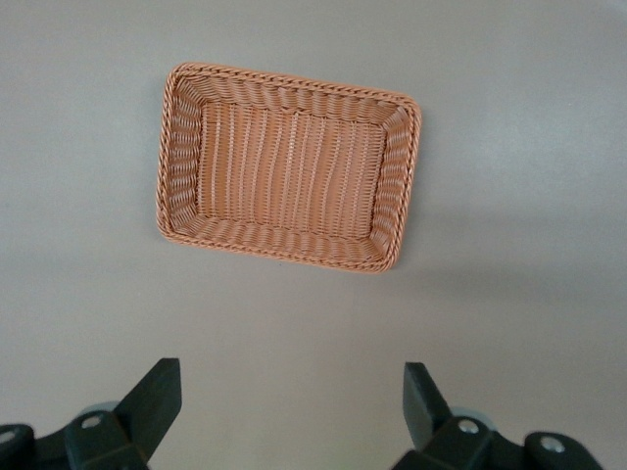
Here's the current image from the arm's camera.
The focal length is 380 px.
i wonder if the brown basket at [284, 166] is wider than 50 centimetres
No

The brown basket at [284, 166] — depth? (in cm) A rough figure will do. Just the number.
57

